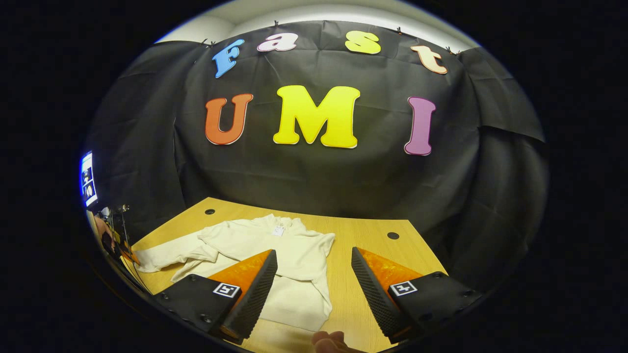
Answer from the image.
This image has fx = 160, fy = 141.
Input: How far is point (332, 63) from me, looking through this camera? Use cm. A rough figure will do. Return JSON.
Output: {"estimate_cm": 54}
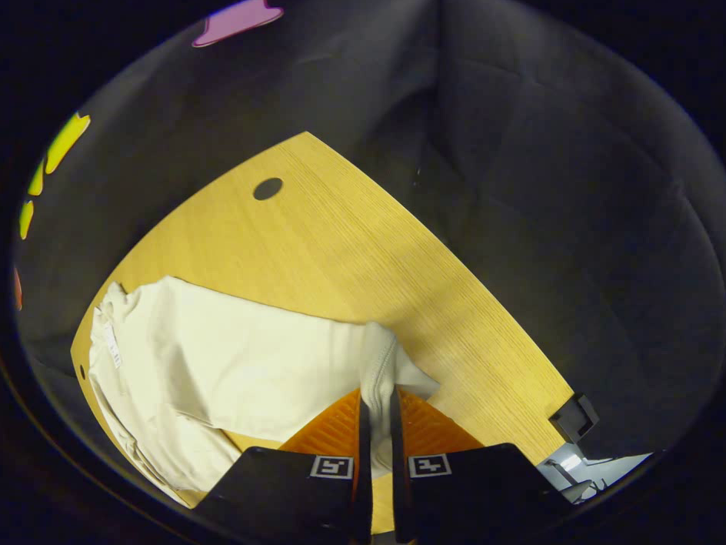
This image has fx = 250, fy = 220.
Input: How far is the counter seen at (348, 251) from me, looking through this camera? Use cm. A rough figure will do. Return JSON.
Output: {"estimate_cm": 30}
